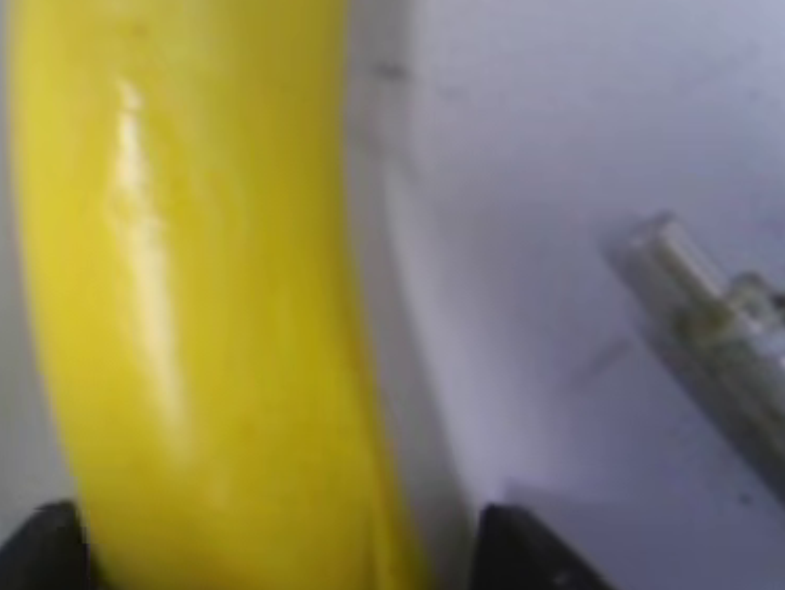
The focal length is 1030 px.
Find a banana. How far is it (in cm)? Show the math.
Pixel: (215, 298)
Endpoints: (41, 362), (362, 329)
Size in the image = √((362 − 41)² + (362 − 329)²) = 323 px
Real size ≈ 3.3 cm
Distance from the camera = focal length × real size ÷ size in the image = 1030 × 3.3 ÷ 323 = 10.5 cm
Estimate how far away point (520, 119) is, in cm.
12.2
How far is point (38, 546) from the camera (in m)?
0.104
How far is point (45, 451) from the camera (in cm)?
13.6
